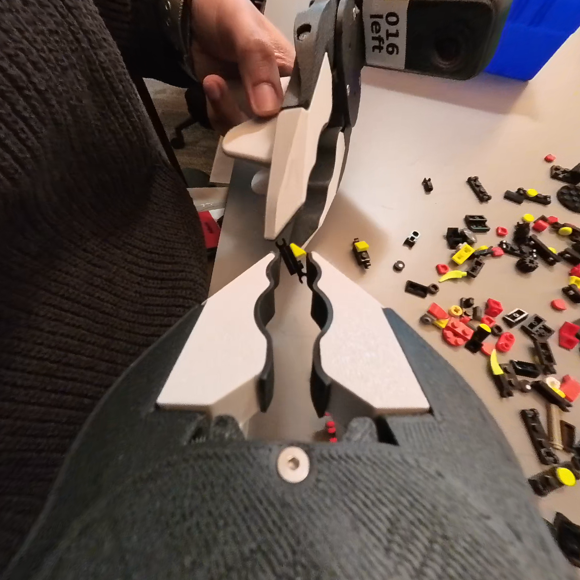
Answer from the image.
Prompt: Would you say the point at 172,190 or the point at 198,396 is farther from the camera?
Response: point at 172,190

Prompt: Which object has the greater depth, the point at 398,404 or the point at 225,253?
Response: point at 225,253

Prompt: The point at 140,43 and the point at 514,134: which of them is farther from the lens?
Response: point at 514,134

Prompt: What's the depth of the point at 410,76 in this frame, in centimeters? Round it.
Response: 33

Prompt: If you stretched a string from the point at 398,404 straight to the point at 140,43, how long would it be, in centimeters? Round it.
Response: 28

